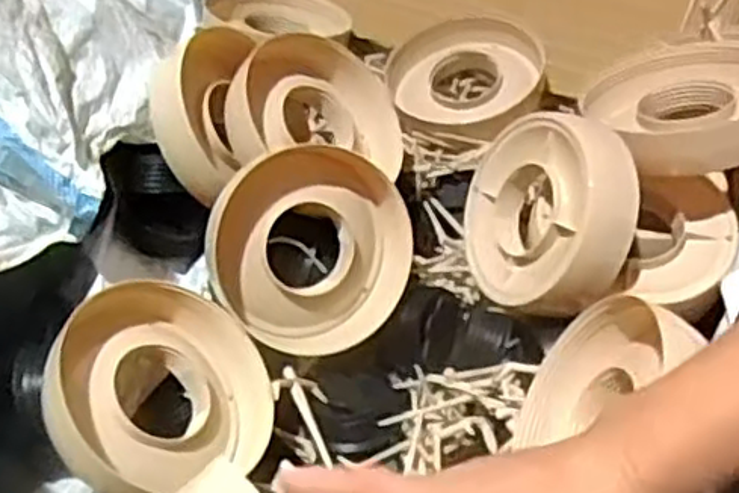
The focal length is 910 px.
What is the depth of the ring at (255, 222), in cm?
71.2
